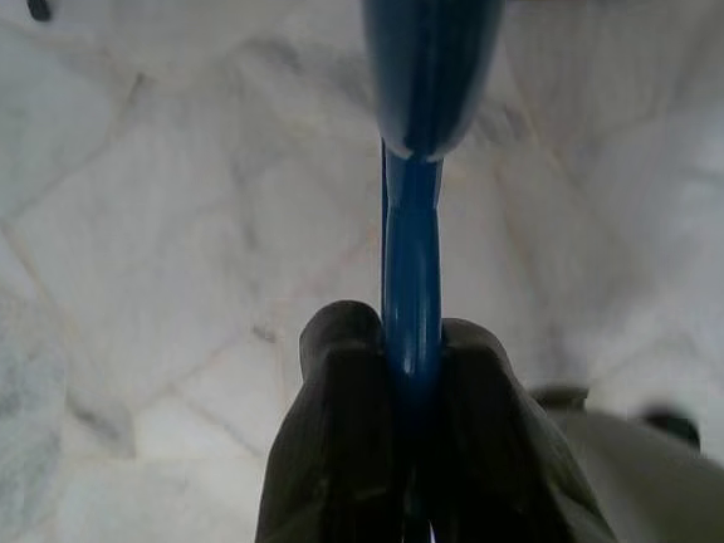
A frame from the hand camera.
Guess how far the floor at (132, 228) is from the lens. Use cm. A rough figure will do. 69
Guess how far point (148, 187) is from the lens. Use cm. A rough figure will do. 70
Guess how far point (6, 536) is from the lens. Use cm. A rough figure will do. 68
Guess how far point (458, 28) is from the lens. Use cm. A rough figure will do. 6
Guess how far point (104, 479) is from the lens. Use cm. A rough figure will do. 68
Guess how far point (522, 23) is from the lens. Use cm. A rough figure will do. 67
